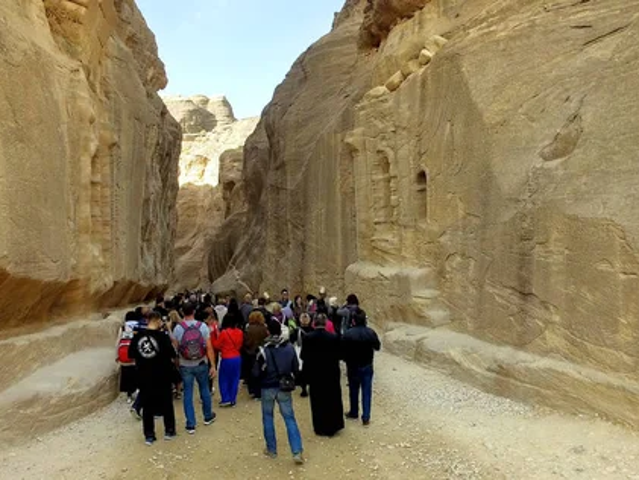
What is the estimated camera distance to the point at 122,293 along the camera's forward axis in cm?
1356

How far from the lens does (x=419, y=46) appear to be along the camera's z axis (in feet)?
42.6

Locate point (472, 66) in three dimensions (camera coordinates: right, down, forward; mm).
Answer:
(2539, -2878, 9829)

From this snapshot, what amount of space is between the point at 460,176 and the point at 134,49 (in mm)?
13169

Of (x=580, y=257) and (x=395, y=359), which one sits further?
(x=395, y=359)

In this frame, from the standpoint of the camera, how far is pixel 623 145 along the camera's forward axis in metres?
6.42

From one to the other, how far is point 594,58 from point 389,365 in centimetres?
552

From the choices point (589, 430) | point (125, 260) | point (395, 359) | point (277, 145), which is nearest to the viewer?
point (589, 430)

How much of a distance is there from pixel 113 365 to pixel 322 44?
662 inches

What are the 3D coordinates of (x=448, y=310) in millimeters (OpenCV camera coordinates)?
(2227, 1218, 10241)

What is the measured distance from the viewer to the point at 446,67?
10687mm

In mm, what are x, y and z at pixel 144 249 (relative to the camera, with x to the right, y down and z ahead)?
(-4887, 276, 16563)

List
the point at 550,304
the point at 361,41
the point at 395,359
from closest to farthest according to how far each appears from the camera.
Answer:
the point at 550,304
the point at 395,359
the point at 361,41

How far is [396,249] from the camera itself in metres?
12.6

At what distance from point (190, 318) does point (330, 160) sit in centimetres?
1063

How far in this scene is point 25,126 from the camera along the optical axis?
7375 mm

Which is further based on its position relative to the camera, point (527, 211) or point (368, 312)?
point (368, 312)

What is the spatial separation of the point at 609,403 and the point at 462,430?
1.52 meters

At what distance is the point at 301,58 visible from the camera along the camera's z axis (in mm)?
24839

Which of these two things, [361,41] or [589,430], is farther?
[361,41]

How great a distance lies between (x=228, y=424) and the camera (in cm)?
736

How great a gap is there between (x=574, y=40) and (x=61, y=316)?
342 inches

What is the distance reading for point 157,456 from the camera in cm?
624
